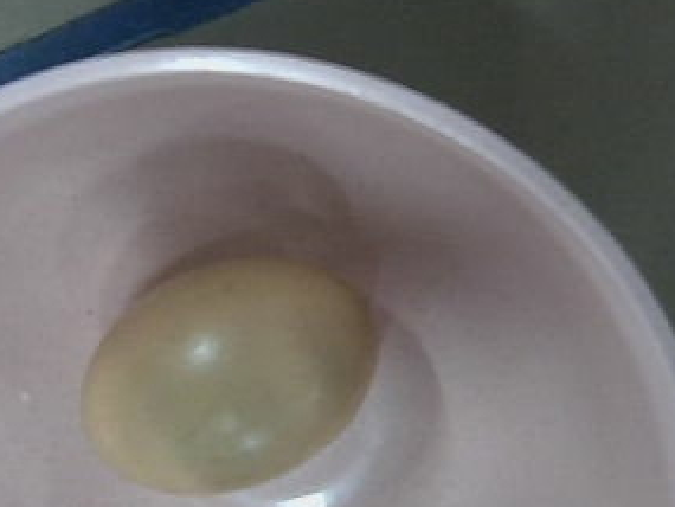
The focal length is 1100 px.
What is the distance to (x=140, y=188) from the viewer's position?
0.655ft

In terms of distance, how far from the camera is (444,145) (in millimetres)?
158

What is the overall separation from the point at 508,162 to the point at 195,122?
0.192 feet

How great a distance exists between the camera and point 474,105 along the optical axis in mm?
216

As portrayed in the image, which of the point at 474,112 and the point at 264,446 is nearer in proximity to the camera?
the point at 264,446

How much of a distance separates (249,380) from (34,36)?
8.2 cm

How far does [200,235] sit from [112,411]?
3.8 cm

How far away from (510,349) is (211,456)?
58 mm

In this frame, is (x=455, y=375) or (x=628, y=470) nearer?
(x=628, y=470)

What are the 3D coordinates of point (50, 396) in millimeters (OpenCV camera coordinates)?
(-57, 29, 217)

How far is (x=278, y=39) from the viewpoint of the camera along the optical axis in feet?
0.705

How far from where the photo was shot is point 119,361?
0.199 m

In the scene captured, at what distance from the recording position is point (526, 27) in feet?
0.695

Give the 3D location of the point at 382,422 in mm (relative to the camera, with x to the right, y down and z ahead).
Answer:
(9, 35, 223)

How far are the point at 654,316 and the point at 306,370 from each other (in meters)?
0.066

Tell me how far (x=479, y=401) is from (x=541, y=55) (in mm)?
67

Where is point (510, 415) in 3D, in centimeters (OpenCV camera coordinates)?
(3.3, 3.1, 20.7)

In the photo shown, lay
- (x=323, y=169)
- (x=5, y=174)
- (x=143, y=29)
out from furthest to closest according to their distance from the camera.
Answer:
(x=143, y=29) > (x=323, y=169) > (x=5, y=174)

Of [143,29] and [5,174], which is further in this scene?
[143,29]

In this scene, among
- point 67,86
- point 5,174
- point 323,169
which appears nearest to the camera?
point 67,86

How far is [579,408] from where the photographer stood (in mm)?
189

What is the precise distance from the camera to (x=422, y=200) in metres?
0.190

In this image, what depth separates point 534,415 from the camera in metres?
0.201
